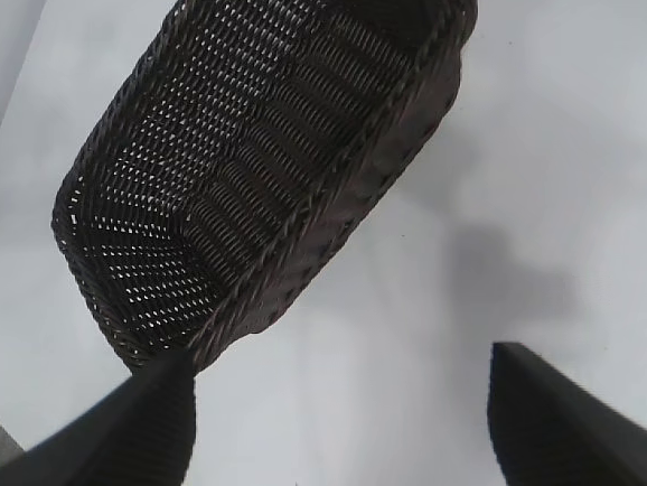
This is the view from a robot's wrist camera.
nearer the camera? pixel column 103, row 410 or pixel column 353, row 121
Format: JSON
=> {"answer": "pixel column 103, row 410"}
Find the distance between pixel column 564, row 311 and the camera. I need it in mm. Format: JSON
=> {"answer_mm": 291}
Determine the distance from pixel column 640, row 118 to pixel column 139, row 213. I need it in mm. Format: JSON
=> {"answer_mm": 332}
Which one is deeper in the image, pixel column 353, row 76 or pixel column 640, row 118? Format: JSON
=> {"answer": "pixel column 353, row 76"}
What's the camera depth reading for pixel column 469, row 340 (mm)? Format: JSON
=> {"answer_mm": 314}
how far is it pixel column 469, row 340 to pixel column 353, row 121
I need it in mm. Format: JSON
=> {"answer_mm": 164}
